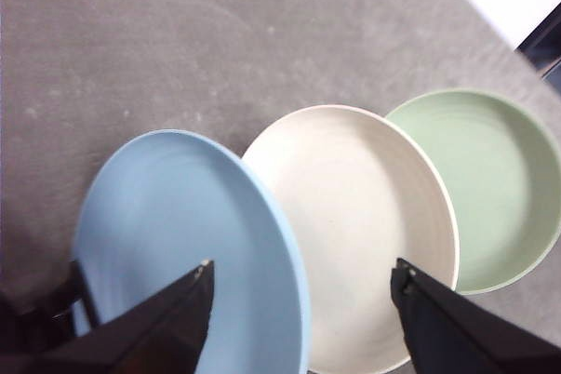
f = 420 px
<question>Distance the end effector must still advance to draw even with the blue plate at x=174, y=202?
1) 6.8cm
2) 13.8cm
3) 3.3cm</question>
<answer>2) 13.8cm</answer>
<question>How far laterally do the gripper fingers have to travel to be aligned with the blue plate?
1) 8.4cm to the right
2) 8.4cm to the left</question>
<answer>2) 8.4cm to the left</answer>
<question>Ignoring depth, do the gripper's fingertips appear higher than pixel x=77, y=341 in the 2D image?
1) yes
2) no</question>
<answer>1) yes</answer>
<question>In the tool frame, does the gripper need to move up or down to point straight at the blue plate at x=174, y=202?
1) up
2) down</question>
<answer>2) down</answer>
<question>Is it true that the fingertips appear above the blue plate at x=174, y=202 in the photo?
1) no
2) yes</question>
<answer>1) no</answer>
